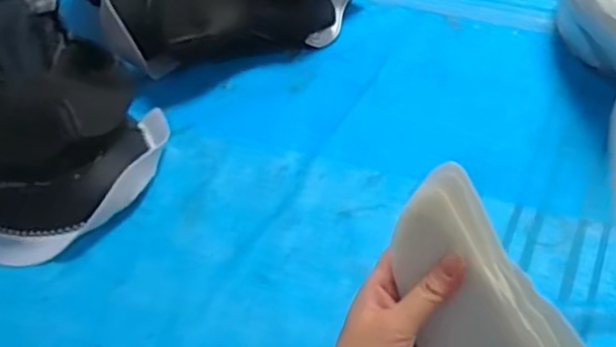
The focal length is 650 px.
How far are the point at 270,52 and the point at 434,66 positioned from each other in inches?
7.45

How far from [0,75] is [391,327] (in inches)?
17.53

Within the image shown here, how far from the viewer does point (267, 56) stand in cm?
76.0

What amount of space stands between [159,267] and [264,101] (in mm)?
217

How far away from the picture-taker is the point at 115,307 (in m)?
0.546

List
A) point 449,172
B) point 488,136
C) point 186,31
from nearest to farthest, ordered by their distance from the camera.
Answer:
point 449,172 < point 488,136 < point 186,31

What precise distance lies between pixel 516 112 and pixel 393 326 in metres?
0.344

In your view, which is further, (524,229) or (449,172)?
(524,229)

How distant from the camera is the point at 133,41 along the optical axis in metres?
0.719

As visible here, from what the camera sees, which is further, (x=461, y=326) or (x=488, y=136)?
(x=488, y=136)

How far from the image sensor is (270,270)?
0.542 metres

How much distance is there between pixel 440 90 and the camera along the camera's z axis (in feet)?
2.198

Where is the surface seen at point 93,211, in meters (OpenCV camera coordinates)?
(-0.167, 0.029, 0.590)

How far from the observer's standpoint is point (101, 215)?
23.34 inches

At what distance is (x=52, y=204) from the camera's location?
1.973ft

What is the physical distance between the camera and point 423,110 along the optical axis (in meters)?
0.654

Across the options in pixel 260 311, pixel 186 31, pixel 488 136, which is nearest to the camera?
pixel 260 311

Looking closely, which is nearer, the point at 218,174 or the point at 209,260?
the point at 209,260

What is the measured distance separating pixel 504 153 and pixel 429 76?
0.142m

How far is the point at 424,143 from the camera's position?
2.030ft

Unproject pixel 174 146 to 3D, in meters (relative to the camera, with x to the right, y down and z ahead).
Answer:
(-0.120, -0.028, 0.661)

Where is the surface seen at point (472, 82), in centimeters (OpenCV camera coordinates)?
(17.6, -9.7, 67.0)

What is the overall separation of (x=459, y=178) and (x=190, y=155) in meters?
0.342
